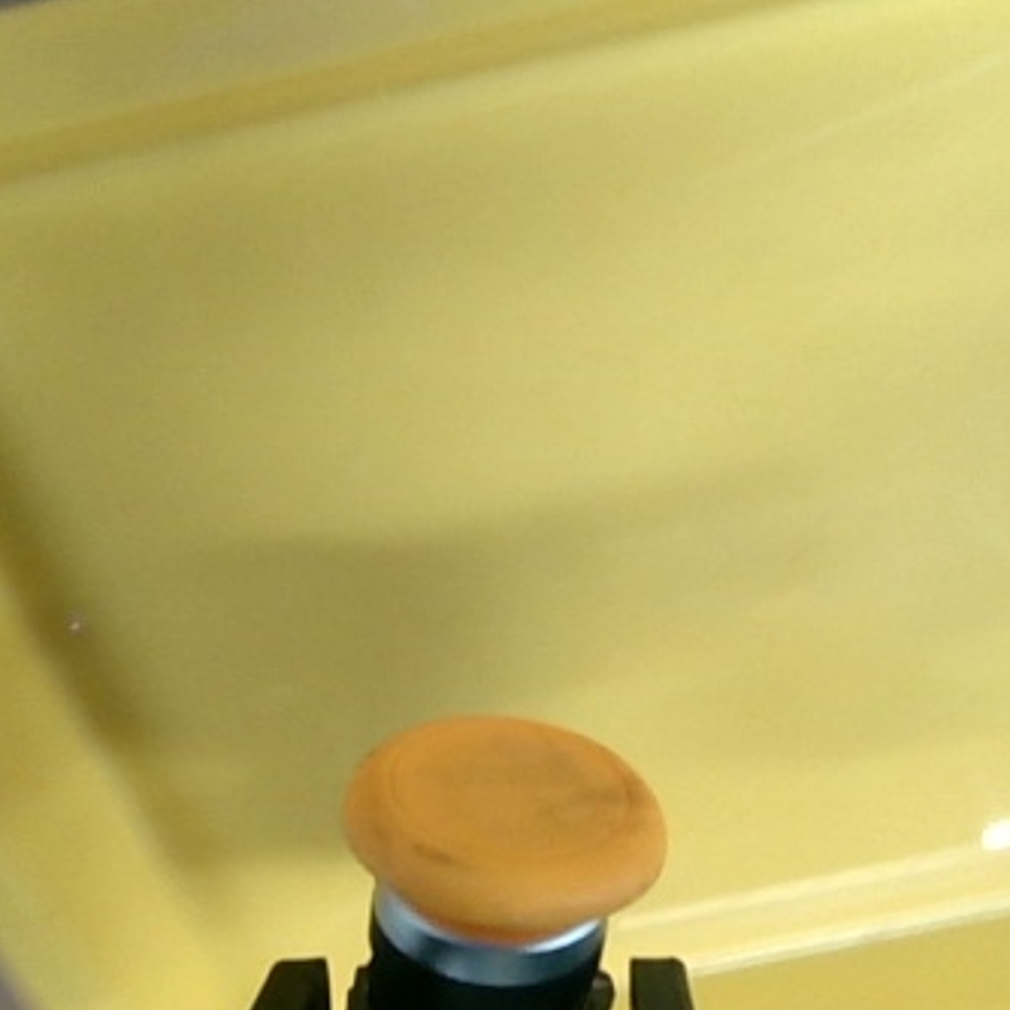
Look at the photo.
Going straight from the orange-yellow cap at (503, 827) to the yellow tray at (866, 343) covers 5 inches.
The orange-yellow cap lies at roughly 5 inches from the camera.
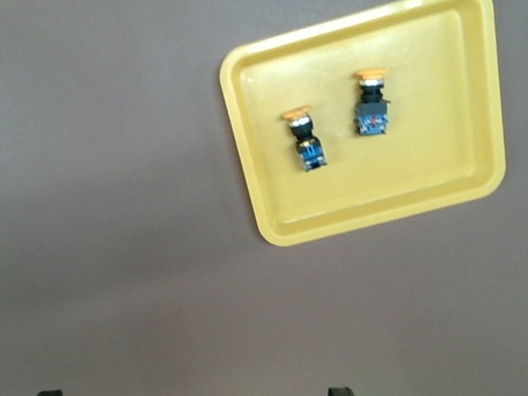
The yellow tray lies at roughly 24 inches from the camera.
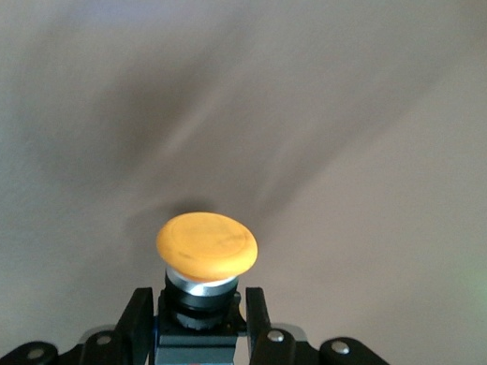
The yellow button lies at roughly 5 inches from the camera.
